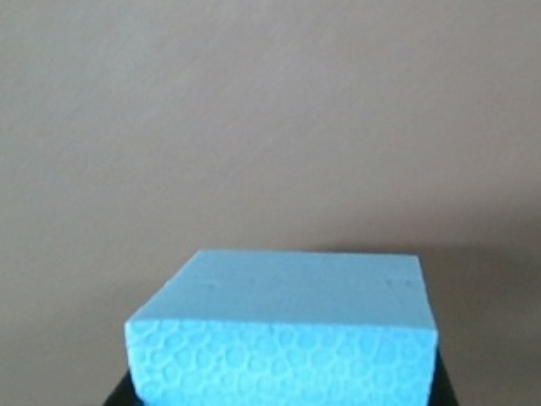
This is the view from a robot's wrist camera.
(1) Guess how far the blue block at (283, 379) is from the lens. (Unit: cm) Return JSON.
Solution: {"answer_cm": 13.0}
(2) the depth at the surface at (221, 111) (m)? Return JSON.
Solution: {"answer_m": 0.248}
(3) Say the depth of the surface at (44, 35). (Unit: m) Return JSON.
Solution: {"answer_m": 0.257}
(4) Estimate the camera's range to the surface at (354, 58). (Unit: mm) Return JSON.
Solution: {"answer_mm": 238}
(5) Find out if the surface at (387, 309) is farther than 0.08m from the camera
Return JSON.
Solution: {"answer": true}
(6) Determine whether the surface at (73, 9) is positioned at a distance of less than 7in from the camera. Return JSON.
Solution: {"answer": false}
